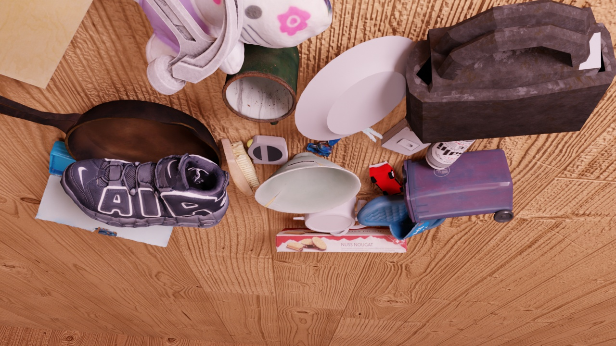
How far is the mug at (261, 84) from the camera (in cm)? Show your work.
Edges: (259, 45), (259, 122)
Actual size across the view: about 9.2 cm
Apparent size = 122 - 45 = 77 px
Focal length: about 440 px
Depth = focal length * actual size / apparent size = 440 * 9.2 / 77 = 52.6 cm
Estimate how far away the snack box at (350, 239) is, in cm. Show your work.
Edges: (275, 239), (406, 240)
Actual size across the view: about 27.9 cm
Apparent size = sqrt((406 - 275)^2 + (240 - 239)^2) = 131 px
Depth = focal length * actual size / apparent size = 440 * 27.9 / 131 = 93.7 cm
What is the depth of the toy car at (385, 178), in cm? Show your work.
Edges: (376, 163), (392, 194)
Actual size across the view: about 6.1 cm
Apparent size = sqrt((392 - 376)^2 + (194 - 163)^2) = 35 px
Depth = focal length * actual size / apparent size = 440 * 6.1 / 35 = 76.7 cm
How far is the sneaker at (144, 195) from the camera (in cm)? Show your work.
Edges: (60, 183), (228, 183)
Actual size across the view: about 25.0 cm
Apparent size = 228 - 60 = 168 px
Depth = focal length * actual size / apparent size = 440 * 25.0 / 168 = 65.5 cm
